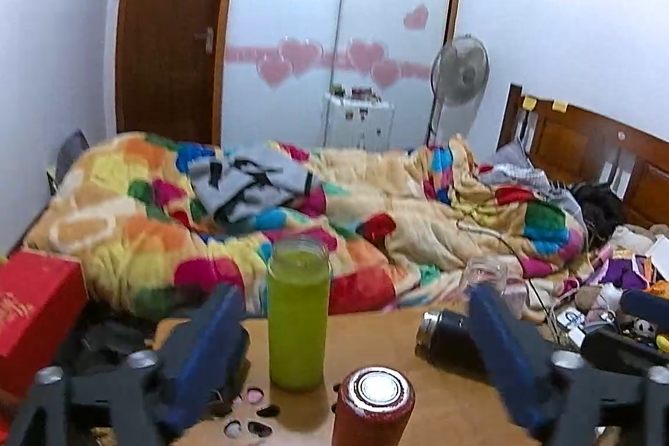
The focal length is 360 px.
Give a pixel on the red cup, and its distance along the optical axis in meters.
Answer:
<371, 424>, 0.224 m
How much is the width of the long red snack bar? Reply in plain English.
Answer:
I can't answer that: there isn't a long red snack bar in the photo.
